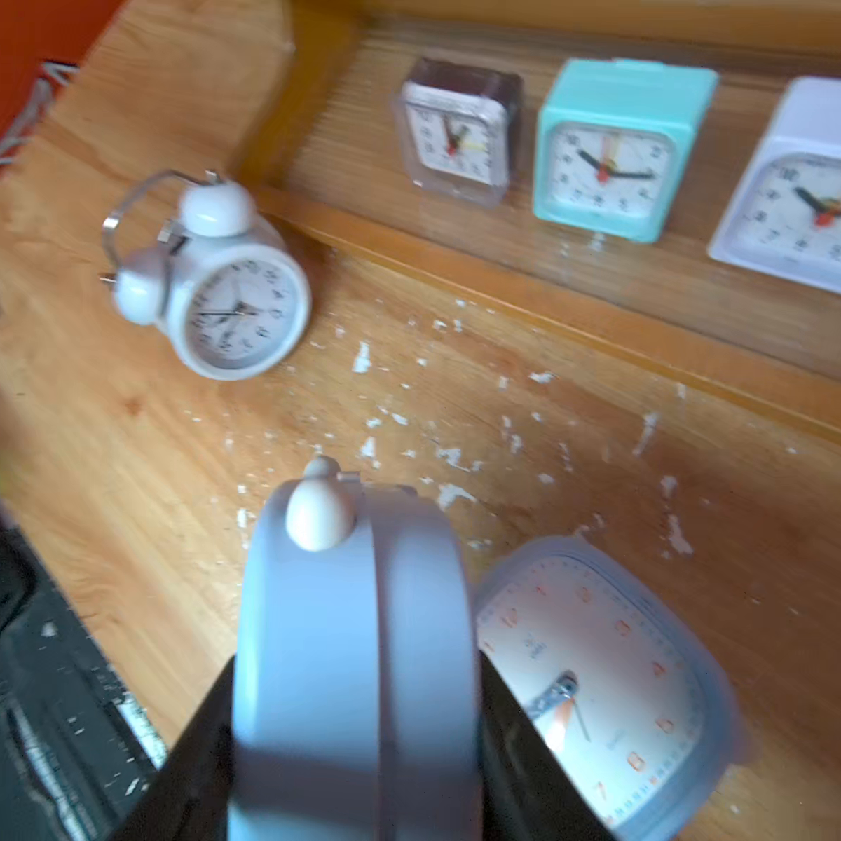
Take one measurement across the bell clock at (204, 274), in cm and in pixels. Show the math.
Physical size ≈ 8.3 cm
Edges: (139, 324), (271, 225)
Size in pixels = √((271 − 139)² + (324 − 225)²) = 165 px
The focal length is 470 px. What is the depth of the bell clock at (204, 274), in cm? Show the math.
Distance = focal length × physical size / size in pixels = 470 × 8.3 / 165 = 23.6 cm
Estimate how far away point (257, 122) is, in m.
0.32
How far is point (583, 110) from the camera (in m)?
0.20
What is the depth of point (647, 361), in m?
0.22
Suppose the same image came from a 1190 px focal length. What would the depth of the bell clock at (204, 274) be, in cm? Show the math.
Distance = focal length × physical size / size in pixels = 1190 × 8.3 / 165 = 59.9 cm
